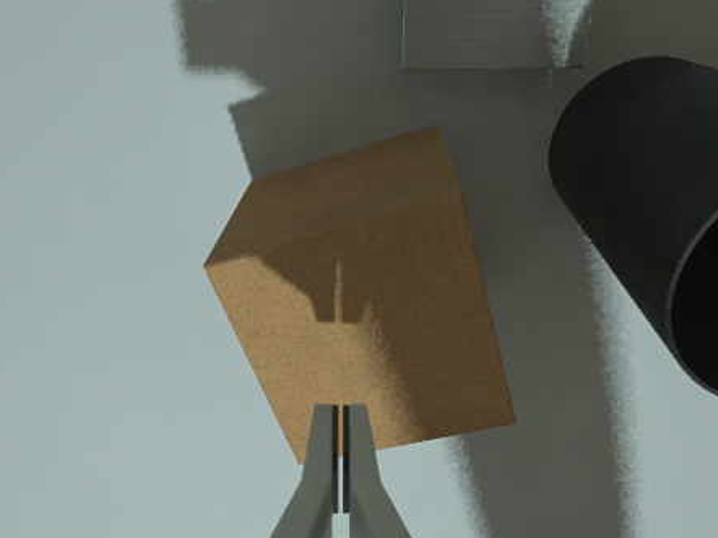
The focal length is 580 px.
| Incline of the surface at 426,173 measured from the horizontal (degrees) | 90 |
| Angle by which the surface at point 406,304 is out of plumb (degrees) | 90 |
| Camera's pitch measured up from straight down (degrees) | 28 |
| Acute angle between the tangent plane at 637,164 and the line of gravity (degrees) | 1 |
